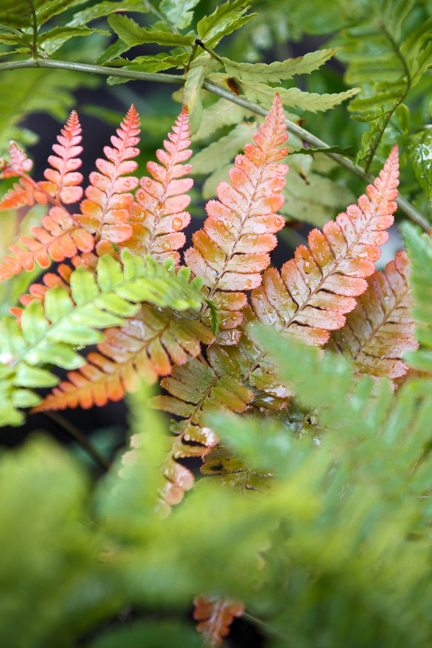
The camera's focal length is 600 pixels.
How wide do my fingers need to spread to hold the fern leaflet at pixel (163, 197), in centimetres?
I'd put it at 2.2 cm.
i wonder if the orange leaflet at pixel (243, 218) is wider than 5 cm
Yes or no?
no
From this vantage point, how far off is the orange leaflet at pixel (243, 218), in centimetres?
24.2 cm, roughly.
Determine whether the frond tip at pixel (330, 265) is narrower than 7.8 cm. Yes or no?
yes
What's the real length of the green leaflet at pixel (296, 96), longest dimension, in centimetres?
Best guess, 4.9 cm.
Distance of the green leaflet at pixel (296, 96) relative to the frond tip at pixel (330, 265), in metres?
About 0.079 m.
